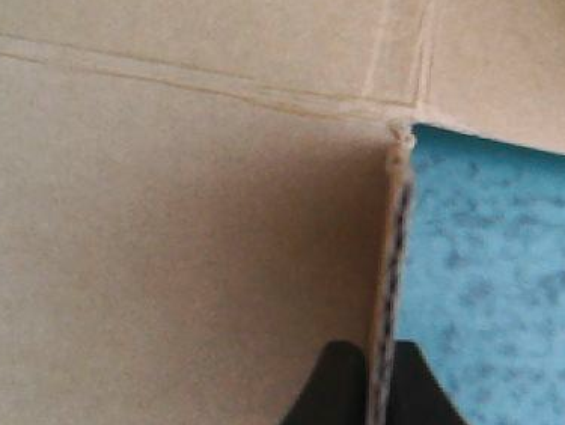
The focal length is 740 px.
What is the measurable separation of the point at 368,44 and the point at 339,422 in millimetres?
93

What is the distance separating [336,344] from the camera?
0.117 metres

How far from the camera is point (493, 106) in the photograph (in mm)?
159

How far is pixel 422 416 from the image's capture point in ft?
0.303

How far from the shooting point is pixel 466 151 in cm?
16.6

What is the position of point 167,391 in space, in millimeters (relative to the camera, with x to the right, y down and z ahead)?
(-24, 38, 163)

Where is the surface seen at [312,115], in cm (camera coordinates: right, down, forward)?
(0.7, -2.1, 16.1)

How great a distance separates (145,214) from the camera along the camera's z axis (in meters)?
0.163

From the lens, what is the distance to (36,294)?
0.164 meters

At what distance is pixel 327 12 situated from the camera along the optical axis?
0.160 meters

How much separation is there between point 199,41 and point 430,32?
0.050 metres

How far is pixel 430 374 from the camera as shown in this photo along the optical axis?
0.341ft

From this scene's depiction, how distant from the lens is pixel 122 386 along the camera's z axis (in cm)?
16.4

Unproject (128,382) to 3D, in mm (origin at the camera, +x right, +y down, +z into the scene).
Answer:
(-32, 36, 164)
